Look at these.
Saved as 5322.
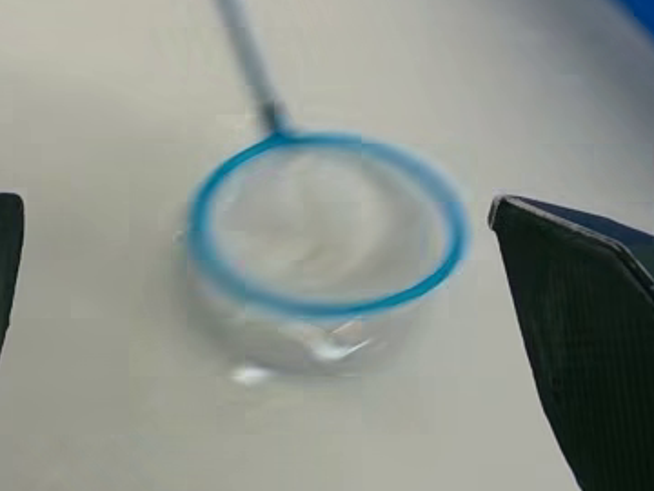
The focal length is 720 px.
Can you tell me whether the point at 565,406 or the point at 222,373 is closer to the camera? the point at 565,406
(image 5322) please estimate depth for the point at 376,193 21.2 cm
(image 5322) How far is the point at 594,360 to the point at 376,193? 13.4 cm
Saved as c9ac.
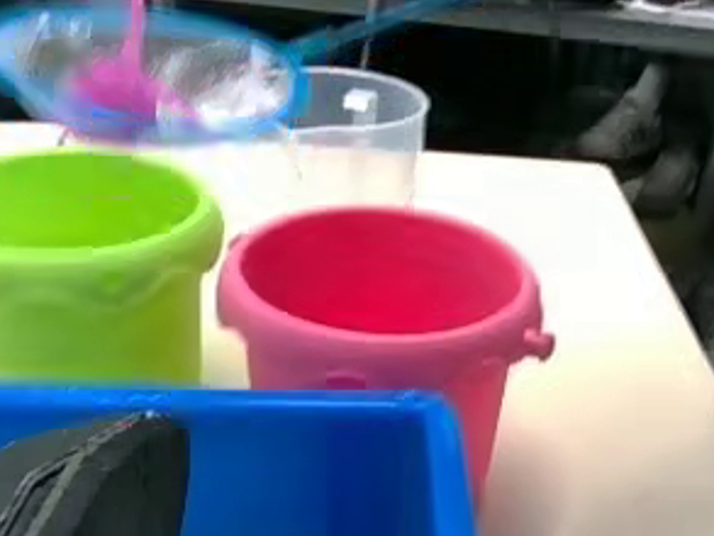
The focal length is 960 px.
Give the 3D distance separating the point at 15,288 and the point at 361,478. 14.3 cm
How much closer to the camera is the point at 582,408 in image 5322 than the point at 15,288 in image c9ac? 26.7 cm
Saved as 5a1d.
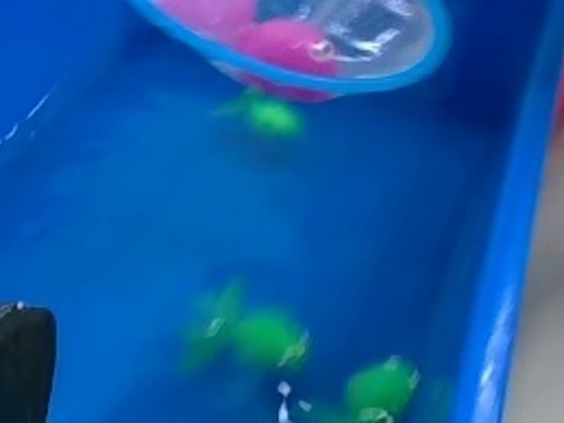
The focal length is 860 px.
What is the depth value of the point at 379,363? 25.9 cm
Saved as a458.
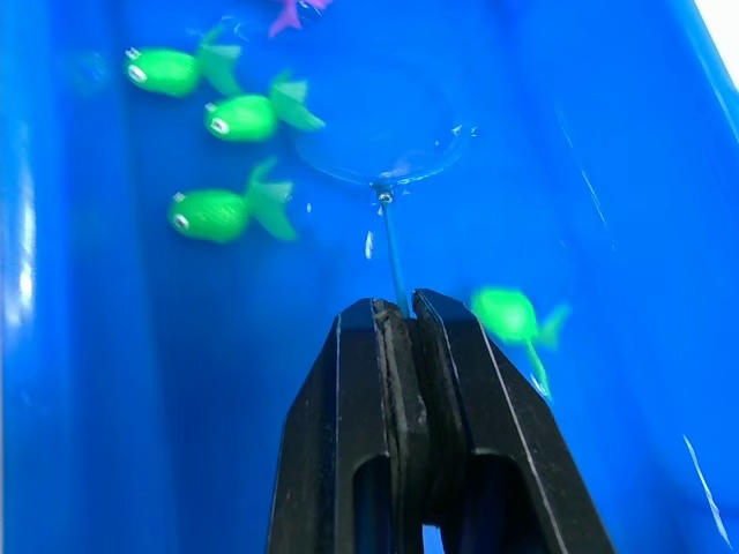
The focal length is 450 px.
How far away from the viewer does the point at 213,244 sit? 14.8 cm
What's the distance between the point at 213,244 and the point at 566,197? 14.1 cm
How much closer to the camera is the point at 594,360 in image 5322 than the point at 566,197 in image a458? 10.6 cm
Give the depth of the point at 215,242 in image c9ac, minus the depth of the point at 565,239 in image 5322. 29.2 cm
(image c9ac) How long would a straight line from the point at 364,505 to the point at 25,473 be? 23.5 cm
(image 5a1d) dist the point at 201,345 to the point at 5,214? 9.2 cm
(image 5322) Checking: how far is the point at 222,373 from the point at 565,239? 10.2 cm
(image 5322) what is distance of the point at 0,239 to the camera 8.9 cm
